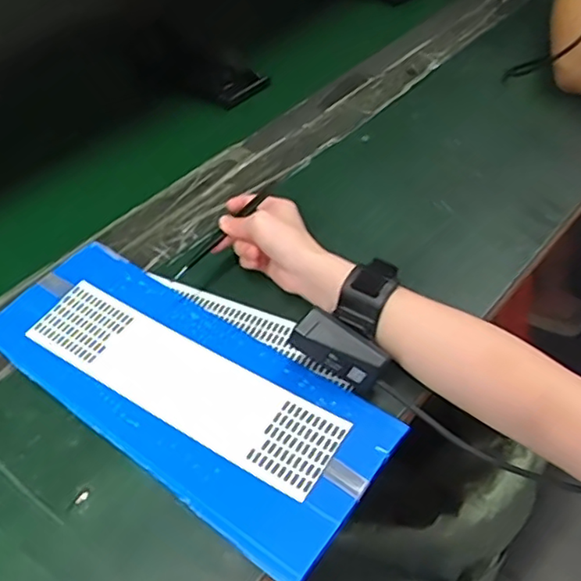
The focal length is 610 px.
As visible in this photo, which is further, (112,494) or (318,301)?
(318,301)

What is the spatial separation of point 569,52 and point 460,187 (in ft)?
0.821

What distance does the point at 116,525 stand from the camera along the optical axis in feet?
1.302

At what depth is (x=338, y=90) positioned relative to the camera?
76.0 cm

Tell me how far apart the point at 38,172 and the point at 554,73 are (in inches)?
28.23

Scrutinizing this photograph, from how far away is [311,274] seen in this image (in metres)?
0.481

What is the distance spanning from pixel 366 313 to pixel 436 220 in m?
0.176

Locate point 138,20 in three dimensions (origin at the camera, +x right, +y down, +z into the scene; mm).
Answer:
(-219, -389, 885)

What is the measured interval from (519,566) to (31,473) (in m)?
0.847

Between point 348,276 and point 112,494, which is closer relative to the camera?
point 112,494

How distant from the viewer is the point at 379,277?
458 millimetres

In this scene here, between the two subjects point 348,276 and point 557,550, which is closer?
point 348,276

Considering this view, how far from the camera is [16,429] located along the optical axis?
0.449 meters

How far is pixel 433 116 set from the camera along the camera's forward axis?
700mm

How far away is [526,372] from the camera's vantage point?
417 millimetres

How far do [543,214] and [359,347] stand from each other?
0.263 metres

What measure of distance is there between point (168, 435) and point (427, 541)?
1.223 feet

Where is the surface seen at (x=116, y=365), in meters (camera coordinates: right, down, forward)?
(-0.135, 0.058, 0.477)

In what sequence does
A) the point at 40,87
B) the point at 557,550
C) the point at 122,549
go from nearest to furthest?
the point at 122,549
the point at 40,87
the point at 557,550

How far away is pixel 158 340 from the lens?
0.491 meters

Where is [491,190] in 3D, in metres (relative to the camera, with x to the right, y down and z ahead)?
(0.194, -0.097, 0.592)

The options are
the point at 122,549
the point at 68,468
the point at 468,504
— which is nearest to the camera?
the point at 122,549

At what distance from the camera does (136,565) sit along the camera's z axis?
378 mm
